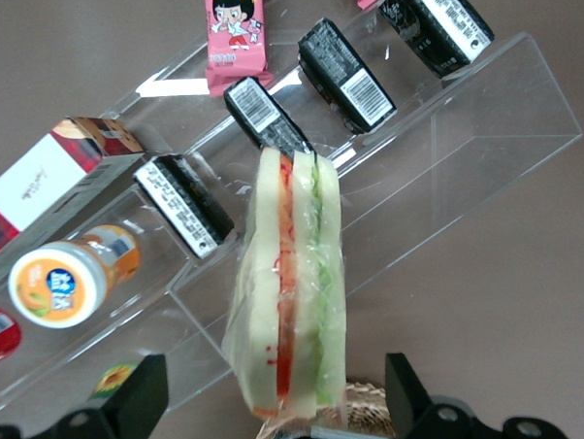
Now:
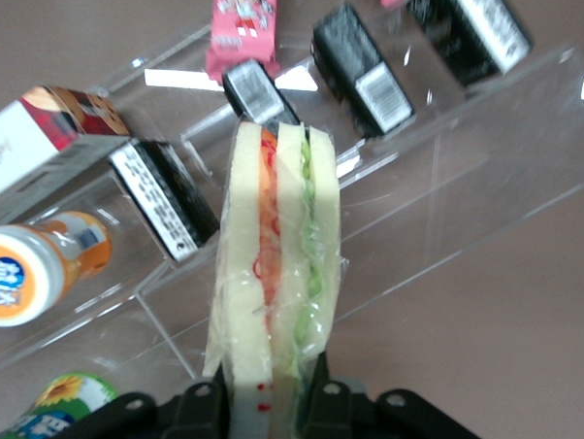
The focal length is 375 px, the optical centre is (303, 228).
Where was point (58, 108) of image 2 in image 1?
[83, 135]
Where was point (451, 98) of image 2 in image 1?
[430, 85]
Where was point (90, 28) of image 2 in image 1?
[97, 58]
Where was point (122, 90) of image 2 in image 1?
[132, 111]
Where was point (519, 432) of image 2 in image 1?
[530, 389]
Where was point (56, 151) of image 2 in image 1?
[85, 174]
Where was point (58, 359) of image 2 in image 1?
[108, 354]
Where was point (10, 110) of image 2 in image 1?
[42, 142]
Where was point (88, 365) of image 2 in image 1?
[134, 356]
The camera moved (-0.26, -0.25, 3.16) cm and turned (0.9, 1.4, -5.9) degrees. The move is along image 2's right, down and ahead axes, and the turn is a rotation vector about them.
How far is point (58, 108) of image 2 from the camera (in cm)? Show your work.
In image 1: (83, 135)
Lens distortion: small
Corrected for the turn = (83, 135) rotated by (-0.9, -1.4, 5.9) degrees = (82, 117)
Disparity in x = 82 - 58 = 24 px
Pixels from centre = 82 - 303 = -221 px
Depth = (focal length * move right - pixels from centre * move ahead) / disparity = (375 * (-0.26) - (-221) * 3.16) / 24 = (-97.5 - (-698.36)) / 24 = 600.86 / 24 = 25.0 cm
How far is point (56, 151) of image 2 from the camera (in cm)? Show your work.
In image 1: (85, 174)
Lens distortion: small
Corrected for the turn = (85, 174) rotated by (-0.9, -1.4, 5.9) degrees = (80, 156)
Disparity in x = 80 - 56 = 24 px
Pixels from centre = 80 - 303 = -223 px
Depth = (focal length * move right - pixels from centre * move ahead) / disparity = (375 * (-0.26) - (-223) * 3.16) / 24 = (-97.5 - (-704.68)) / 24 = 607.18 / 24 = 25.3 cm
